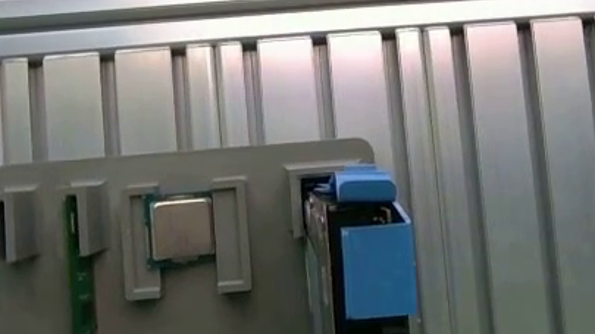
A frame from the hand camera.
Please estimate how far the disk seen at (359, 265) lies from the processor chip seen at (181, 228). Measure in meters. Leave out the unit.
0.159
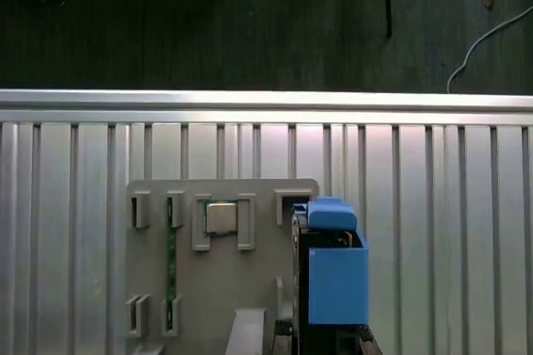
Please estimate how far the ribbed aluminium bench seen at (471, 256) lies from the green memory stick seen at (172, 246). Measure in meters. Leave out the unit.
0.334
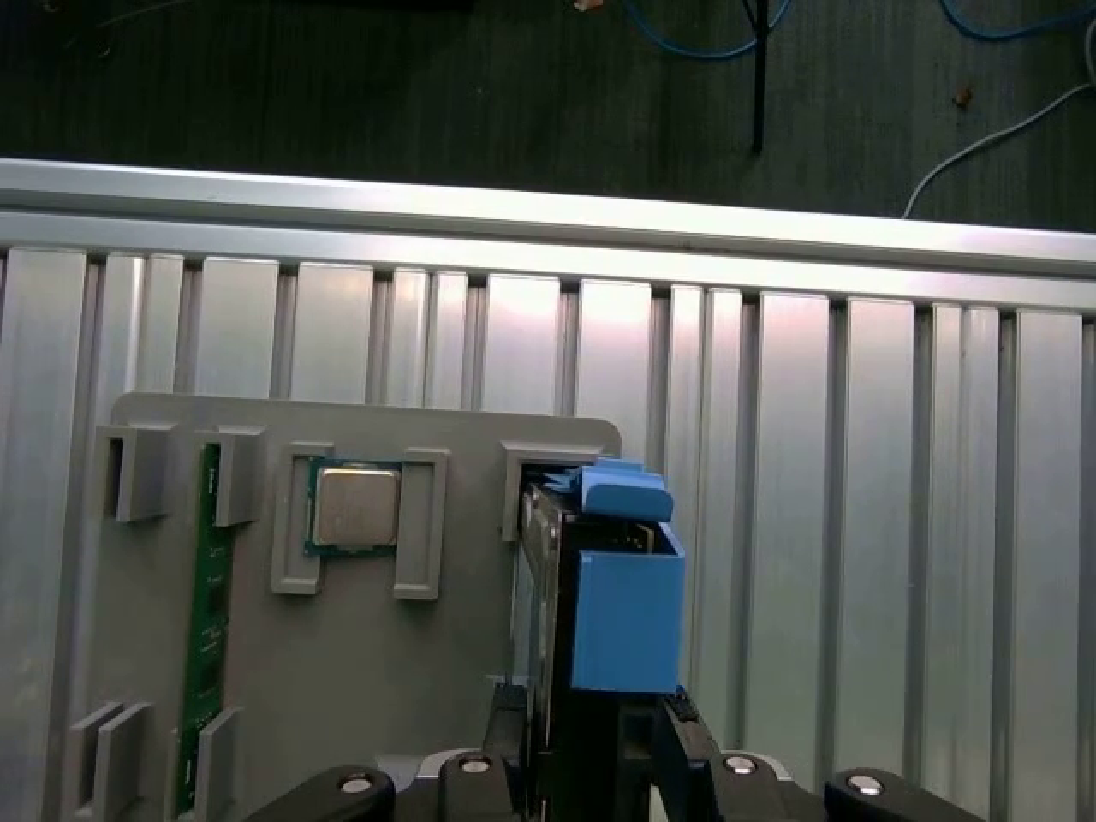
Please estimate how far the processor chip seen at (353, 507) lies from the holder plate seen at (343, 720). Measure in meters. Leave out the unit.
0.085
